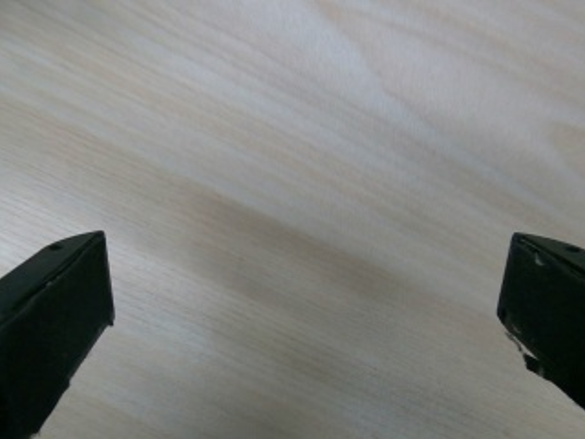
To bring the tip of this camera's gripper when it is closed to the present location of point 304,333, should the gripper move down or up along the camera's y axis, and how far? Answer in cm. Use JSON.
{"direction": "down", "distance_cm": 3.3}

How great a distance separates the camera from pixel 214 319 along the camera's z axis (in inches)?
5.35

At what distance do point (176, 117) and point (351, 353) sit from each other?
10.1cm

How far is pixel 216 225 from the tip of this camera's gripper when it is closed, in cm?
3.6

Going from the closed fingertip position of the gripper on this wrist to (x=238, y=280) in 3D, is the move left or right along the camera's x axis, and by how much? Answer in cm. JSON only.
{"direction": "left", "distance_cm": 2.0}

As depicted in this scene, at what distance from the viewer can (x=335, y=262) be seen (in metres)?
0.138

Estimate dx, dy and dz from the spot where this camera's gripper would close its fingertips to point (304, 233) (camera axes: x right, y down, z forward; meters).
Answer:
(0.002, -0.002, 0.024)

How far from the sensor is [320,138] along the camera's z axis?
0.443 feet

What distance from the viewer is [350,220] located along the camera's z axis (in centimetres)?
13.7

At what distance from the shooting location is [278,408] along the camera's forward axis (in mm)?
138

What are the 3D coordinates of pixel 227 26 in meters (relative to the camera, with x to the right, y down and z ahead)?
(-0.022, -0.065, 0.132)

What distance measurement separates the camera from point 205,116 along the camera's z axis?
0.437ft

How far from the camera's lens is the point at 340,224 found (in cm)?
13.7

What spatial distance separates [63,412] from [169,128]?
0.106 metres

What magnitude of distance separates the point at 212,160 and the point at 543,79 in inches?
4.54

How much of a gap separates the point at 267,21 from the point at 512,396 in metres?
0.154

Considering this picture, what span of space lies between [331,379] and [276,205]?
6.3 centimetres

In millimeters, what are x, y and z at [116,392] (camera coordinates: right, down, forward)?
(-62, 61, 135)

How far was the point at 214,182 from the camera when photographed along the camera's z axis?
0.440 ft

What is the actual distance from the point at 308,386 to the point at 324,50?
11.5cm

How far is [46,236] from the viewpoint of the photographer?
13.2cm

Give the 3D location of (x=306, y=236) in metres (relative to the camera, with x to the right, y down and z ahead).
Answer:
(0.004, 0.006, 0.137)
